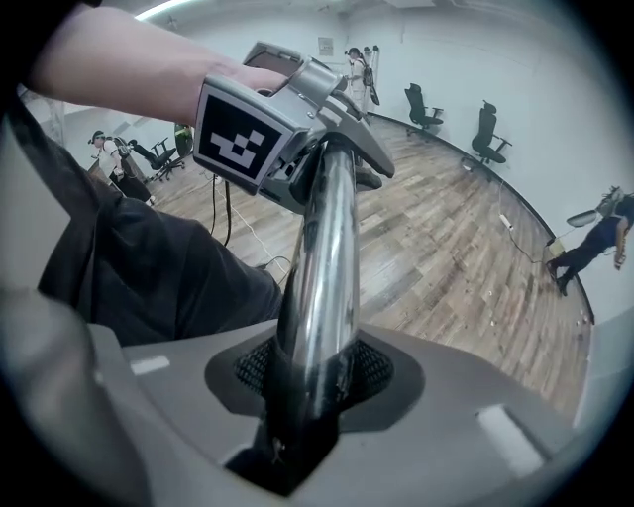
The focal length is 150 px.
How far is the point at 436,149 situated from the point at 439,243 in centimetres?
236.2

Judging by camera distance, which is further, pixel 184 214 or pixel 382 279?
pixel 184 214

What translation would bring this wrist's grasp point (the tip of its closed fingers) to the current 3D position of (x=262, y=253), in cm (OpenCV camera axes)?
(-37.1, -2.7, 90.0)

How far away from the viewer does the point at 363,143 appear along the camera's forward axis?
0.124 m

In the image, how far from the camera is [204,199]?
1457 millimetres

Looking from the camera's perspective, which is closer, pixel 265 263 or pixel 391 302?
pixel 391 302

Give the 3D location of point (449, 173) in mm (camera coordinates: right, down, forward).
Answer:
(1794, -1036, 1506)

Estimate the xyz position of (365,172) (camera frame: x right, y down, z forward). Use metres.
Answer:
(0.054, -0.087, 0.153)

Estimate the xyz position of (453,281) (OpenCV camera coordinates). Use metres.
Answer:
(0.926, 0.214, 0.801)

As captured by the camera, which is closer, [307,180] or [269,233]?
[307,180]

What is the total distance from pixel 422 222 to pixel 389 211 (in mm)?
291

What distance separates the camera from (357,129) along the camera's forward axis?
0.116 m

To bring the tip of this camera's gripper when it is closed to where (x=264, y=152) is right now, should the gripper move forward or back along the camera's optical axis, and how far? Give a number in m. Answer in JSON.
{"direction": "back", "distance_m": 0.024}

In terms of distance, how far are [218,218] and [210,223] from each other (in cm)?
9.0

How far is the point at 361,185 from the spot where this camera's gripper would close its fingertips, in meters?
0.147

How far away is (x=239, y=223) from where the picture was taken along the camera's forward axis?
1187 millimetres

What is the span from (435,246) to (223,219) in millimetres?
1785

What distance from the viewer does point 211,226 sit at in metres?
1.206

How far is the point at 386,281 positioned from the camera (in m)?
0.852

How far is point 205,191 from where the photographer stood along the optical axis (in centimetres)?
154.8

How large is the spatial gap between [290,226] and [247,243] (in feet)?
1.159

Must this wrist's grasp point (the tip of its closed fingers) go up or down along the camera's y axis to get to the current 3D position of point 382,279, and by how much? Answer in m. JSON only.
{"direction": "down", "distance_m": 0.127}

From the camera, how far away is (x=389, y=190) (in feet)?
4.282

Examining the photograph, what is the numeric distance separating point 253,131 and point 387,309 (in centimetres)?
91.4

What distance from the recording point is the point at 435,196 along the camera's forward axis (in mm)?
1252

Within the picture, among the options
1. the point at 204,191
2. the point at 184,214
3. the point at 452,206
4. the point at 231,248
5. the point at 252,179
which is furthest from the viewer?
the point at 204,191

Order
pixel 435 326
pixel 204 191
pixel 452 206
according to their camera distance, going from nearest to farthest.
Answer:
pixel 435 326, pixel 452 206, pixel 204 191
